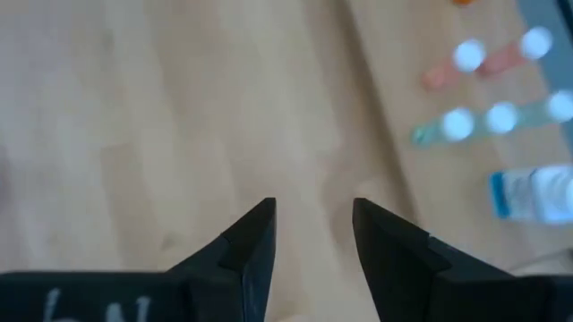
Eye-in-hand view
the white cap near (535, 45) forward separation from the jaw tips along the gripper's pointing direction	19.7 centimeters
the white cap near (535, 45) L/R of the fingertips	right
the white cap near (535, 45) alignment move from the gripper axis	right: 22.3 centimeters and up: 6.1 centimeters
